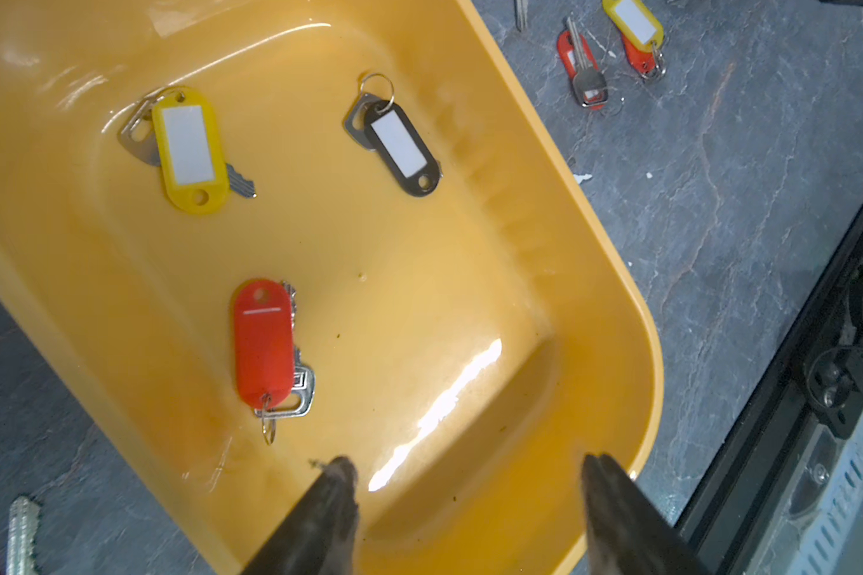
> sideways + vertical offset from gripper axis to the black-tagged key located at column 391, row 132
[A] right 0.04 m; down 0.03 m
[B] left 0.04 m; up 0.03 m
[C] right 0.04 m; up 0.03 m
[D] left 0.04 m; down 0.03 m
[B]
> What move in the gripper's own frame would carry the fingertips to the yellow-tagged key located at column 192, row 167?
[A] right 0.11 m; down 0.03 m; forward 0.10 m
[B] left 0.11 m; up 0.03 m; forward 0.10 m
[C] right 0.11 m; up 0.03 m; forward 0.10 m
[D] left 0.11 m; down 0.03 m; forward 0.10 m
[B]
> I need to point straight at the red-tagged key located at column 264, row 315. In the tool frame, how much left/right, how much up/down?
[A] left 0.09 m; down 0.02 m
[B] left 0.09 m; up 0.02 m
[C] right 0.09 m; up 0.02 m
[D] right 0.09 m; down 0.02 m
[A]
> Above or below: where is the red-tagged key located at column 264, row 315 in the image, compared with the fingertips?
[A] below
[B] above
[B]
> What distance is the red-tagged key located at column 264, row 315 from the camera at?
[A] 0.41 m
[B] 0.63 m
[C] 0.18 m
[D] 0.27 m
[C]
